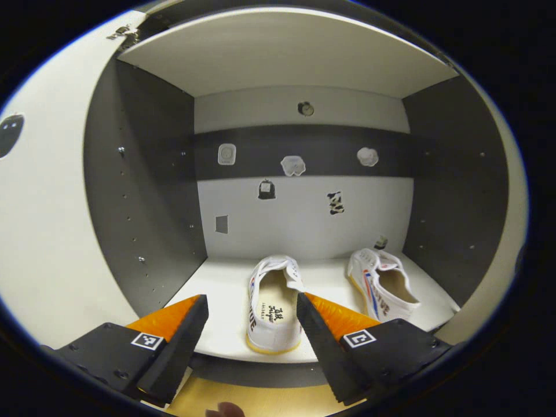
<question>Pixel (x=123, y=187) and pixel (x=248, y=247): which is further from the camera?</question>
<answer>Pixel (x=248, y=247)</answer>
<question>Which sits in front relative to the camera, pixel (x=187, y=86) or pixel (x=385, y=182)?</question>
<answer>Pixel (x=187, y=86)</answer>
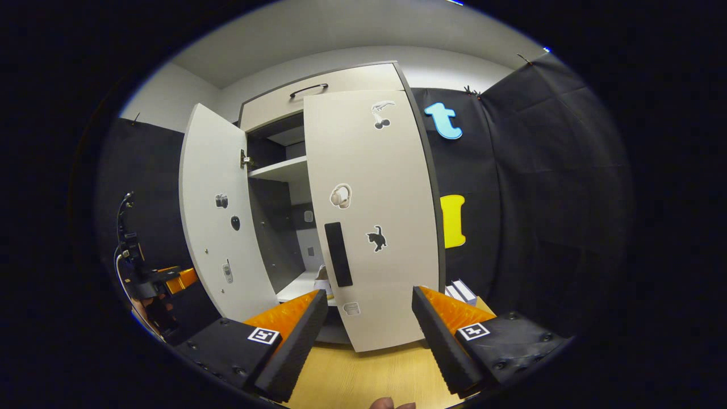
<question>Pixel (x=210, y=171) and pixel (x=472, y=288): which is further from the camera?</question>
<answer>Pixel (x=472, y=288)</answer>
